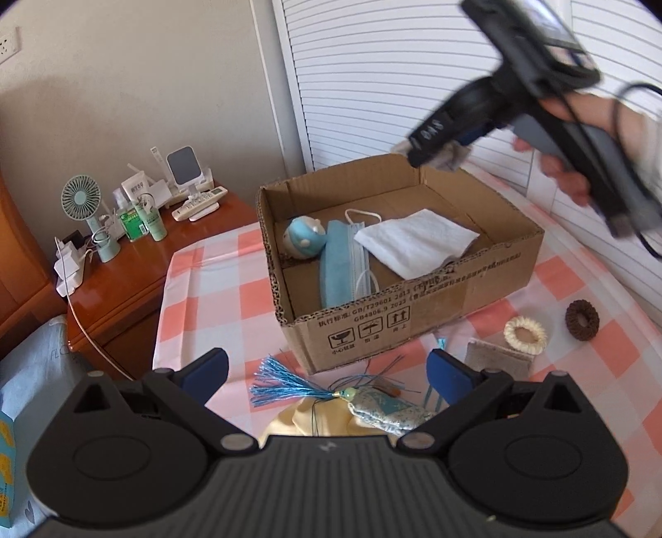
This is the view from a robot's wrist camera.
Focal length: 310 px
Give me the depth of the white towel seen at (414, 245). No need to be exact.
13 inches
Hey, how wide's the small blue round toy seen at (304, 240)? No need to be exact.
2 inches
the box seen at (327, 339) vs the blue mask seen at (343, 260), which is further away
the blue mask
